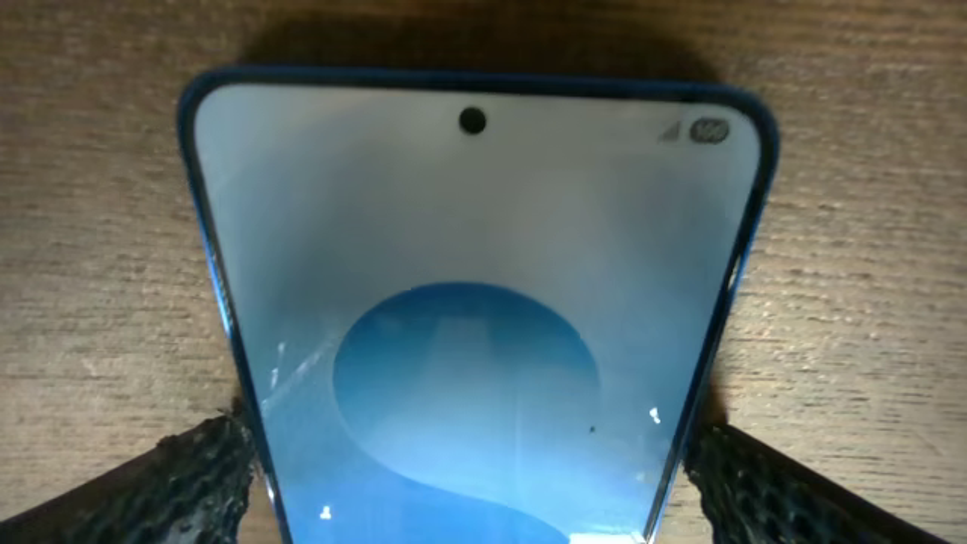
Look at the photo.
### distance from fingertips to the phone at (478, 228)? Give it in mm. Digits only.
48

